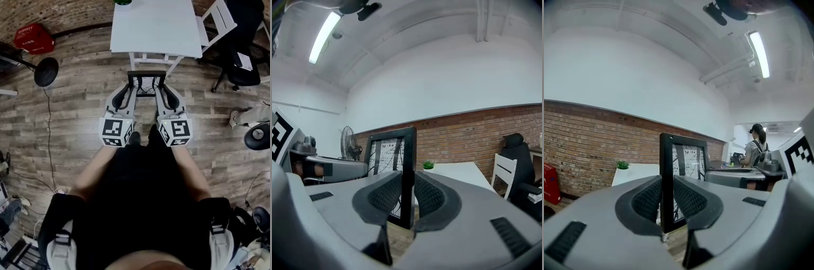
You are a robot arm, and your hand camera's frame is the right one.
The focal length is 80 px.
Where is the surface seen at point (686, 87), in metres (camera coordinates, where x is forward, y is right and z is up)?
(1.488, 0.174, 0.962)

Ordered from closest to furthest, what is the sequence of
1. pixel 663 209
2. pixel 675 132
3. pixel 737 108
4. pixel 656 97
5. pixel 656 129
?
pixel 663 209 < pixel 656 97 < pixel 656 129 < pixel 675 132 < pixel 737 108

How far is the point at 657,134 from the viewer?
1244 millimetres

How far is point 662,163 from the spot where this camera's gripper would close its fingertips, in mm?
21

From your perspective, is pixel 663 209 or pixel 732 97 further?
pixel 732 97

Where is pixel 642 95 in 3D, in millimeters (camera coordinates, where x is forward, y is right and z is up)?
(971, -488, 554)

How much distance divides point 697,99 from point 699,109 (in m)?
0.227

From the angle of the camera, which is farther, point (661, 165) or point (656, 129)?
point (656, 129)

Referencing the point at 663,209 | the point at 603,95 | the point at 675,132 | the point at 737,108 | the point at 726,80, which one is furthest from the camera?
the point at 737,108

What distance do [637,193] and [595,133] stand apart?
121.4 cm

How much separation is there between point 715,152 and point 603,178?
271.7cm

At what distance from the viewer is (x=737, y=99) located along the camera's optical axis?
106.06 inches

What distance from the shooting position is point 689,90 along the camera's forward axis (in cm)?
152.4

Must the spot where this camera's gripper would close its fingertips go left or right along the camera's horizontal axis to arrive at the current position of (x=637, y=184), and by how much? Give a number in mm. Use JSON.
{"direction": "left", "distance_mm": 36}

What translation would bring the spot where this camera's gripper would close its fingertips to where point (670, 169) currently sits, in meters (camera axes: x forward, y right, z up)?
(0.002, -0.004, 0.004)

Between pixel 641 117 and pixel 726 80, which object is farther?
pixel 726 80

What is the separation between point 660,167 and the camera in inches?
4.33

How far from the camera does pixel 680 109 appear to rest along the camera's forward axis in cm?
137.1

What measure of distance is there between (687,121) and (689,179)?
1402 millimetres

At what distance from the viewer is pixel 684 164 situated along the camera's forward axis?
4.91 inches

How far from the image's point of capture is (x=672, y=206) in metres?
0.098

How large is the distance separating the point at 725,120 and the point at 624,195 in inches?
116.90

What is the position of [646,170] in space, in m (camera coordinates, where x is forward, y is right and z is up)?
(0.879, -0.398, -0.437)

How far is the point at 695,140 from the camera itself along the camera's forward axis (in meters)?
0.145

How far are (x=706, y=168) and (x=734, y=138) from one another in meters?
3.242

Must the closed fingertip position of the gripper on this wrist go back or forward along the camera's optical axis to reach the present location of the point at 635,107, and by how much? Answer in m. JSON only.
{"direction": "forward", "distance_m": 0.807}

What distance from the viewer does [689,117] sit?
1.504 m
